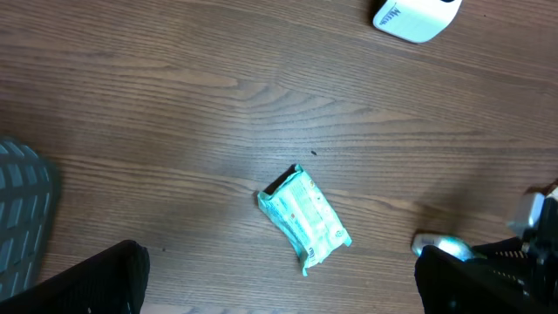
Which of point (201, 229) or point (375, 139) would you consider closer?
point (201, 229)

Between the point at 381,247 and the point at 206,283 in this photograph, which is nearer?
the point at 206,283

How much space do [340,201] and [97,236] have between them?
29.8 centimetres

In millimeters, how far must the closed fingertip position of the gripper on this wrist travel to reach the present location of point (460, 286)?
53

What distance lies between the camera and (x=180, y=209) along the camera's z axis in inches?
13.38

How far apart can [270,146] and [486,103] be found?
0.34 m

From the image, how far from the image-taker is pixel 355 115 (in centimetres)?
38.6

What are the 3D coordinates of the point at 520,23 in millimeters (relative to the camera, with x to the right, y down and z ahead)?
(380, -212, 444)

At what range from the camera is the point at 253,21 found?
36.0 cm

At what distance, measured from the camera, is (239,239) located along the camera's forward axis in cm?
35.3

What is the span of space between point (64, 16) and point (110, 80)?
8.6 cm

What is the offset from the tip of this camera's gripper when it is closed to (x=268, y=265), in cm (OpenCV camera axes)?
(-1.4, 10.3, 26.5)

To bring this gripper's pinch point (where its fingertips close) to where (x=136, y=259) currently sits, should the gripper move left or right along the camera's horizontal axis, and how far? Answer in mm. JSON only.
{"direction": "left", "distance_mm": 47}

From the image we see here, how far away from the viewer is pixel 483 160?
0.43m

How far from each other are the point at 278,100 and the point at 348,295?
0.906ft

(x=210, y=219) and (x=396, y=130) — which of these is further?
(x=396, y=130)

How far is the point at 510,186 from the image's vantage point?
0.44 metres

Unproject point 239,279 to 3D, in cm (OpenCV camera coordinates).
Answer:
(-5.2, 15.2, 35.3)

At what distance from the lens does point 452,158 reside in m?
0.42

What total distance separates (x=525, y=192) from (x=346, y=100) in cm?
33.0

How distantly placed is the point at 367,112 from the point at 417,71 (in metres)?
0.10

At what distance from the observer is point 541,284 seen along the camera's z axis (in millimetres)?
277

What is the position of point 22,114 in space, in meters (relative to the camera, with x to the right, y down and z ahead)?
(-0.285, -0.048, 0.308)

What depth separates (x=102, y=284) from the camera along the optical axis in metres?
0.07

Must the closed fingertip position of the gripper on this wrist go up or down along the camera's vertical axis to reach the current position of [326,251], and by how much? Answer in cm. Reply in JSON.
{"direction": "down", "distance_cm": 8.3}
